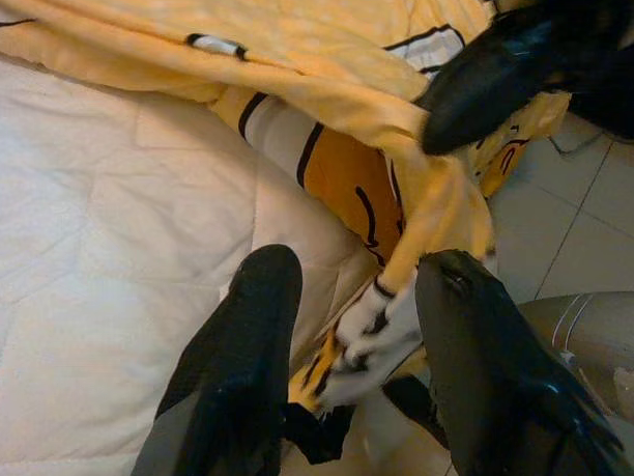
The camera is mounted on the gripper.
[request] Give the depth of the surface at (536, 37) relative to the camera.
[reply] 16.6 cm.
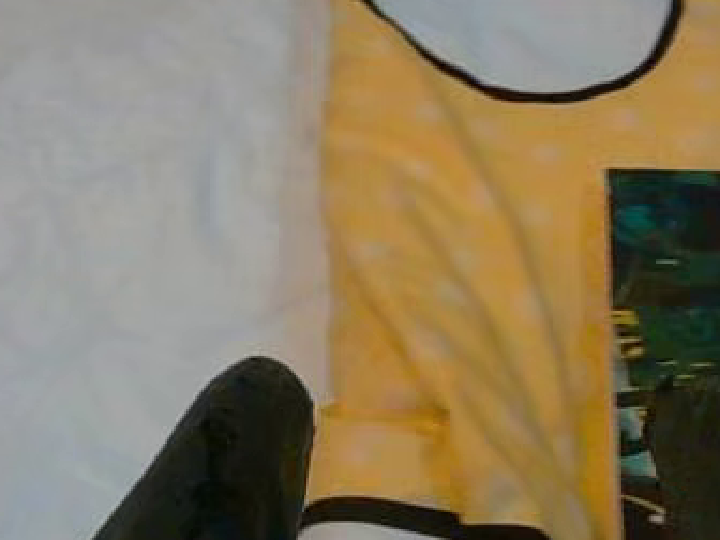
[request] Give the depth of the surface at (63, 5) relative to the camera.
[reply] 50.3 cm.
